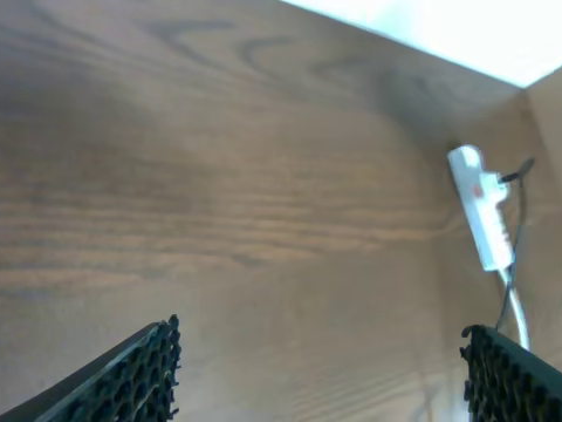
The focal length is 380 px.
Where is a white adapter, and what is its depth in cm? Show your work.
Position in the image: (484, 191)
Edge pixels: (469, 146), (507, 265)
Size in the image = √((507 − 469)² + (265 − 146)²) = 125 px
Real size ≈ 20.4 cm
Distance from the camera = focal length × real size / size in the image = 380 × 20.4 / 125 = 62.0 cm
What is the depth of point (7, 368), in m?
0.24
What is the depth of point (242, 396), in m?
0.32
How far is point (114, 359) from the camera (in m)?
0.07
